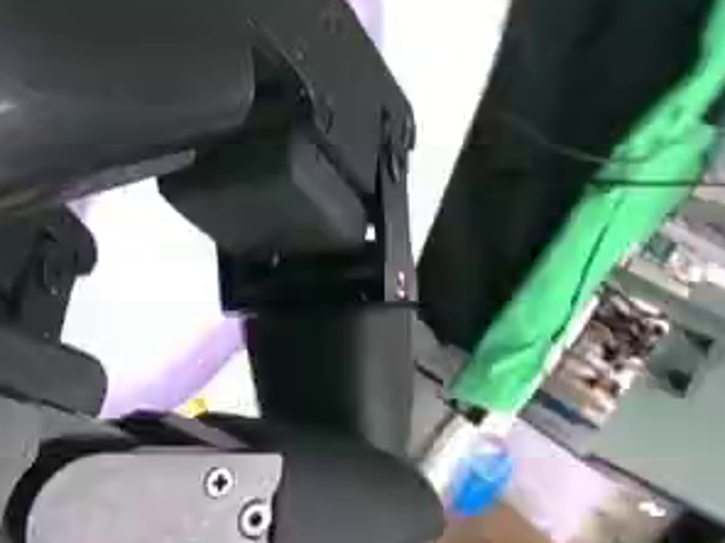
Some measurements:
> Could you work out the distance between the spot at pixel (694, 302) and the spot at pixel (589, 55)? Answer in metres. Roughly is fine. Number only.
0.73
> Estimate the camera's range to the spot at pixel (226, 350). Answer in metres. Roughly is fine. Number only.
0.45
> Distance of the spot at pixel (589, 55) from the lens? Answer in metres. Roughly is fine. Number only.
0.86
